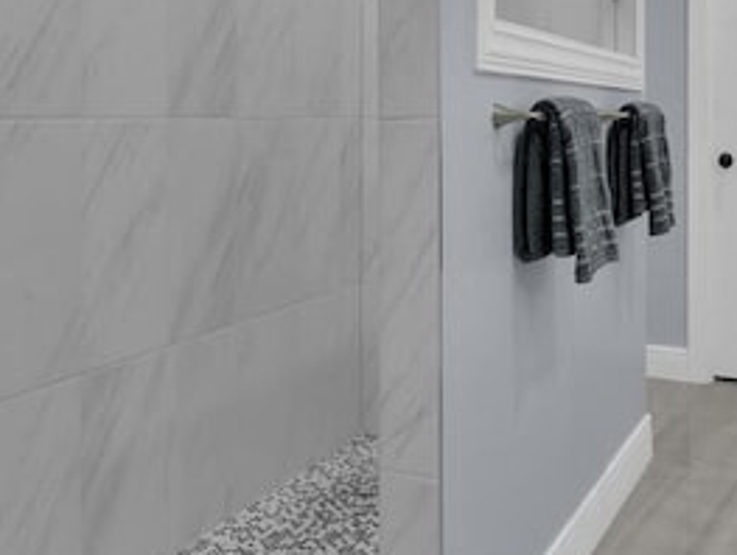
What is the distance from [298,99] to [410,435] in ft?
4.76

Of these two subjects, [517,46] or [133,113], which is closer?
[517,46]

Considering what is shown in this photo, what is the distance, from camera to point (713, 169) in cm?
350

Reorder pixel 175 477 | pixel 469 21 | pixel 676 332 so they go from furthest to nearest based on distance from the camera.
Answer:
pixel 676 332 > pixel 175 477 > pixel 469 21

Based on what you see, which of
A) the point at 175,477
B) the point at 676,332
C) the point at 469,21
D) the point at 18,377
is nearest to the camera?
the point at 469,21

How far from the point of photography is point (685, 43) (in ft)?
11.3

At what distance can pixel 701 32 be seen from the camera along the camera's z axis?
3.41 meters

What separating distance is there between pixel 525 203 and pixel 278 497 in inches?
53.2

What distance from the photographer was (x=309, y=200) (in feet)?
9.31

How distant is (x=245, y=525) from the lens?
260 cm

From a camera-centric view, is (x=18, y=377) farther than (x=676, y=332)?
No

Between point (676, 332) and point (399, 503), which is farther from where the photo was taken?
point (676, 332)

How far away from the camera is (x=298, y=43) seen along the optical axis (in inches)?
107

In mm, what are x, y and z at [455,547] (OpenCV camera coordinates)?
(150, 430, 1613)

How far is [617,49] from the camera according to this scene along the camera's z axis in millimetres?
2445

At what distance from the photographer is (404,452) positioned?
5.12ft

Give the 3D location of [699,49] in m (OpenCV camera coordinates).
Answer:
(1.28, -0.88, 3.42)

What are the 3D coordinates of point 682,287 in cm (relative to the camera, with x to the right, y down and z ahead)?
(124, 3, 362)

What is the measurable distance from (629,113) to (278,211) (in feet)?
3.37

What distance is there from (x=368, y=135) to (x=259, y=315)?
753mm

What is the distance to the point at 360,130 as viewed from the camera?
3.05m

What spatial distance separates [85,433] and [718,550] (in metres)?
1.49

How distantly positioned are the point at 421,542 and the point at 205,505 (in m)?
1.11
